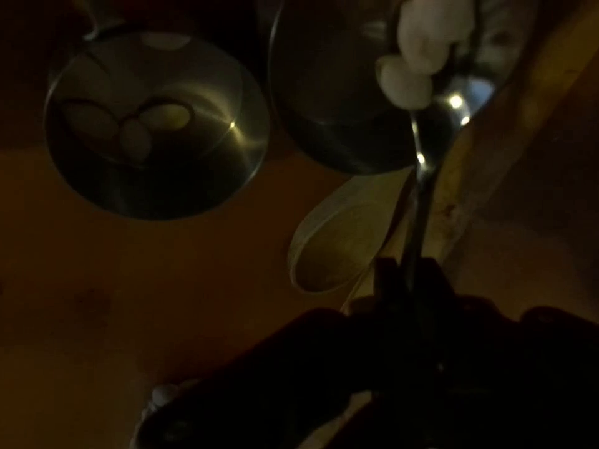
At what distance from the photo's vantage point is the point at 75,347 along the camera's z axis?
25.9 centimetres

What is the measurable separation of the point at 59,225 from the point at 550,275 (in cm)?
21.5

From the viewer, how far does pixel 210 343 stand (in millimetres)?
301

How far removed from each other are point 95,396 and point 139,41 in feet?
0.748

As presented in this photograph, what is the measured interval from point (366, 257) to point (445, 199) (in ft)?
0.209

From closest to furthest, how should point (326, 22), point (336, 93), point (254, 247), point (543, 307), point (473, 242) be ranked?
point (543, 307) < point (326, 22) < point (336, 93) < point (473, 242) < point (254, 247)

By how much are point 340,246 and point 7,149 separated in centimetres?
16.8

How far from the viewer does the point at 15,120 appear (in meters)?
0.170

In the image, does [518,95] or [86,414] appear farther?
[86,414]

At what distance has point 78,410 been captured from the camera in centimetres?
29.8

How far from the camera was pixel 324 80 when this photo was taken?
0.588ft

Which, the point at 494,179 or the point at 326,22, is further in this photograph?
the point at 494,179

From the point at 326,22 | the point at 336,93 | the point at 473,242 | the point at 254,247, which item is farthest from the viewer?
the point at 254,247

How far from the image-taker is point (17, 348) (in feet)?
0.801

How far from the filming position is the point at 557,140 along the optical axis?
0.644 ft

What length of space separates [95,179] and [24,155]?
3.2 centimetres

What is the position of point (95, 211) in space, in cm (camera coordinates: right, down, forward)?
(-8.9, -0.6, 20.7)

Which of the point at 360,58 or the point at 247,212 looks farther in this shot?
the point at 247,212

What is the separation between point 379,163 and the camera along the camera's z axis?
0.629 ft

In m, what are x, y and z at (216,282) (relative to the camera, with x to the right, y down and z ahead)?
(-0.047, 0.033, 0.265)

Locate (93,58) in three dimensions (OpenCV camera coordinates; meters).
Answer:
(-0.070, -0.057, 0.161)

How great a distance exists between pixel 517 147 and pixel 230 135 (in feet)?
0.439

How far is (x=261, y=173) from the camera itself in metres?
0.223
